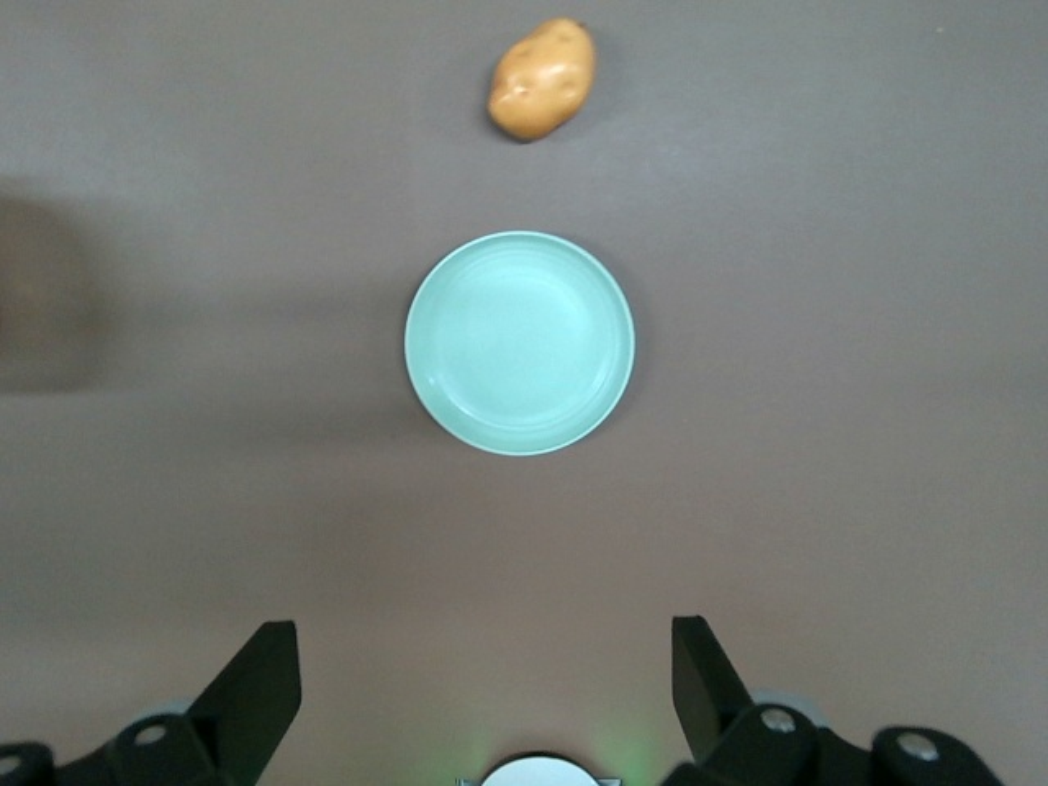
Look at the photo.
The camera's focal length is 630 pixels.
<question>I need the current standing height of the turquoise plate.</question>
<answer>About 1.8 cm</answer>
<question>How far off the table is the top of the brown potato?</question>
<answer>About 5.4 cm</answer>
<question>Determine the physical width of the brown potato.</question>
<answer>About 6.6 cm</answer>
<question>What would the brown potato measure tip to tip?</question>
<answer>About 9.2 cm</answer>
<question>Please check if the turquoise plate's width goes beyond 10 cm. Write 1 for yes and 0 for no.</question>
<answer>1</answer>
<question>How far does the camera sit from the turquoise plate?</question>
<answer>About 56.2 cm</answer>
